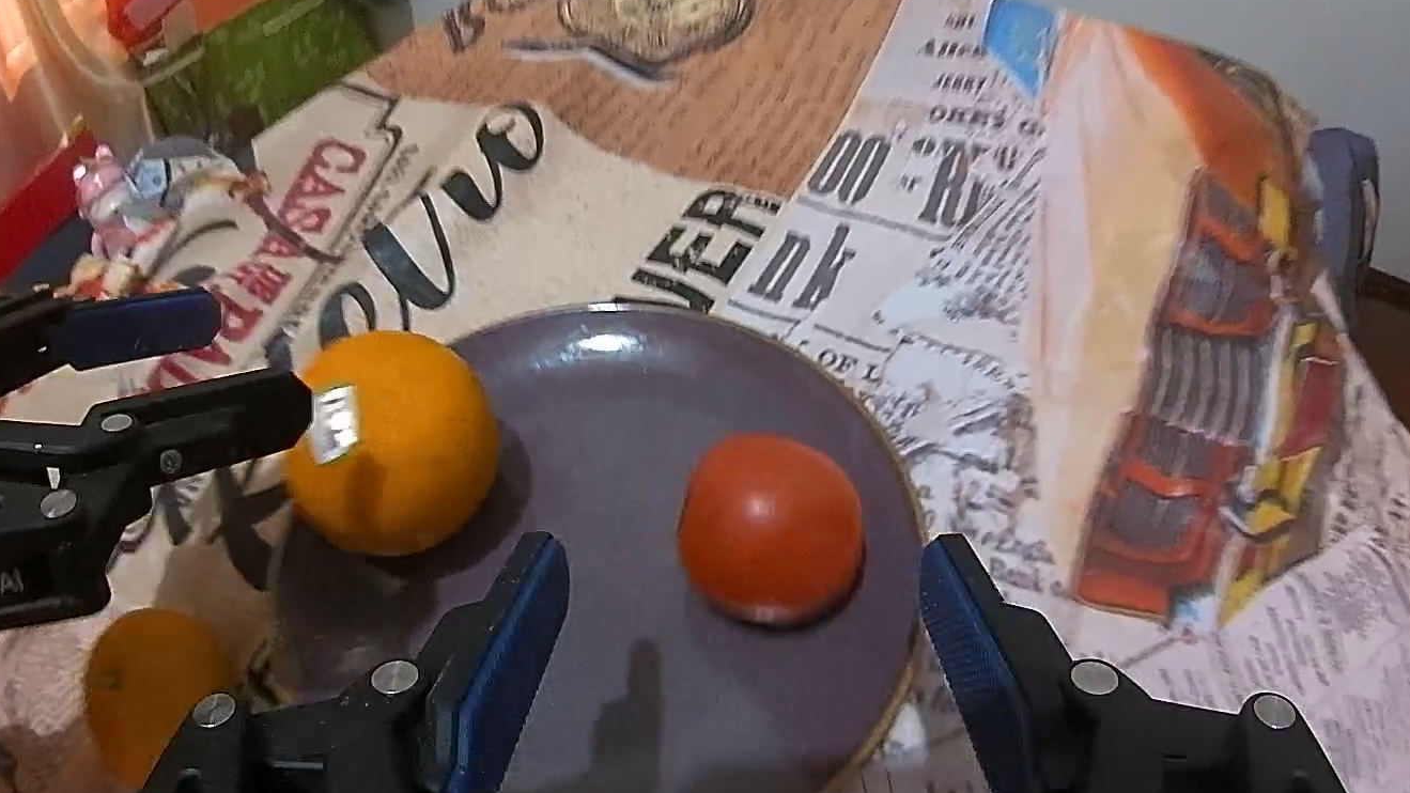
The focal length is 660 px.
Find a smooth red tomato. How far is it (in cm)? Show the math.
Location: (768, 533)
Edges: (683, 507), (863, 555)
Apparent size = √((863 - 683)² + (555 - 507)²) = 186 px
Physical size ≈ 4.7 cm
Depth = focal length × physical size / apparent size = 660 × 4.7 / 186 = 16.7 cm
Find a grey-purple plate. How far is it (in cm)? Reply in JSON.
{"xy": [679, 735], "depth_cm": 14.9}
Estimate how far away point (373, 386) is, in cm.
15.6
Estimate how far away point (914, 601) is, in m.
0.162
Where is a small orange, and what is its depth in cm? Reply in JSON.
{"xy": [417, 470], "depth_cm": 15.7}
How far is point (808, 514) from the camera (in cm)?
15.4
